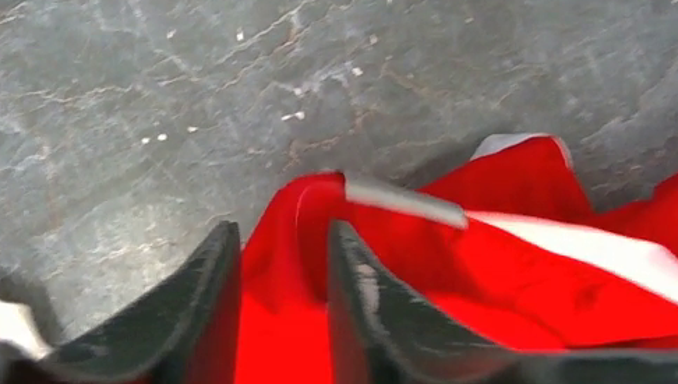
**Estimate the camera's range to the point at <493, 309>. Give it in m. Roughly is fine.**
0.19 m.

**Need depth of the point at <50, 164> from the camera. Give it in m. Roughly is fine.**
0.25 m.

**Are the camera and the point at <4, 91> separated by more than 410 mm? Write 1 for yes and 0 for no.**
0

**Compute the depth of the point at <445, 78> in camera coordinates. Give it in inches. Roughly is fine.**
11 in.

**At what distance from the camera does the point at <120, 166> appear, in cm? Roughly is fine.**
26 cm.

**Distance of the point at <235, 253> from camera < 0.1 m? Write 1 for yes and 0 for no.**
0

